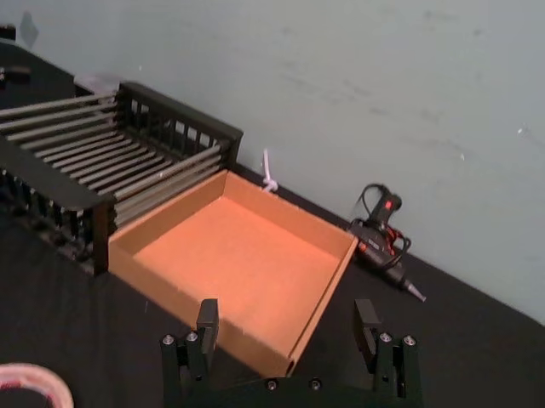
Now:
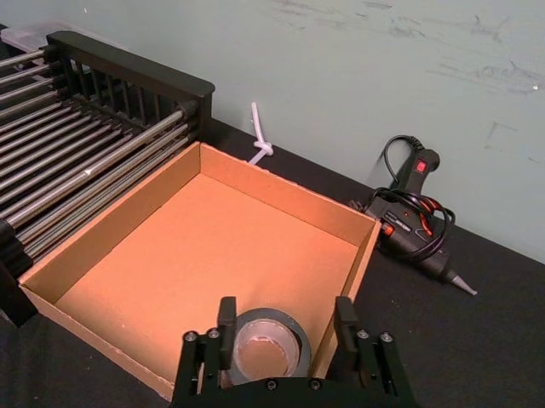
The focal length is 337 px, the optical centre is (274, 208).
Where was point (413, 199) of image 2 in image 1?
[382, 226]
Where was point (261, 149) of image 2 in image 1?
[268, 184]
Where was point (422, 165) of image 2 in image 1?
[389, 203]
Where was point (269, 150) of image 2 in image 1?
[275, 185]
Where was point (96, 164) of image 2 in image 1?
[166, 170]
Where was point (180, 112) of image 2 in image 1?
[218, 146]
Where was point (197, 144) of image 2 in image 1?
[226, 171]
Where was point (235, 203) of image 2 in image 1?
[248, 219]
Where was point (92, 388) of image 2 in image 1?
[149, 322]
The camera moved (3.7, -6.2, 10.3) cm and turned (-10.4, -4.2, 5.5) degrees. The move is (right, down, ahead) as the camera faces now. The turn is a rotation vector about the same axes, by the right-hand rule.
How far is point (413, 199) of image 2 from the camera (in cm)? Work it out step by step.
In image 1: (382, 226)
Lens distortion: small
Without the rotation = (382, 226) rotated by (10.4, 4.2, -5.5) degrees = (409, 152)
Parallax in y = 152 - 199 = -47 px
Pixels from centre = 152 - 208 = -56 px
Depth = (focal length * move down - pixels from centre * move ahead) / parallax = (337 * (-6.2) - (-56) * 10.3) / (-47) = (-2089.4 - (-576.8)) / (-47) = -1512.6 / (-47) = 32.2 cm
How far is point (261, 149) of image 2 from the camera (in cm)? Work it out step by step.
In image 1: (268, 184)
Lens distortion: small
Without the rotation = (268, 184) rotated by (10.4, 4.2, -5.5) degrees = (288, 121)
Parallax in y = 121 - 149 = -28 px
Pixels from centre = 121 - 208 = -87 px
Depth = (focal length * move down - pixels from centre * move ahead) / parallax = (337 * (-6.2) - (-87) * 10.3) / (-28) = (-2089.4 - (-896.1)) / (-28) = -1193.3 / (-28) = 42.6 cm
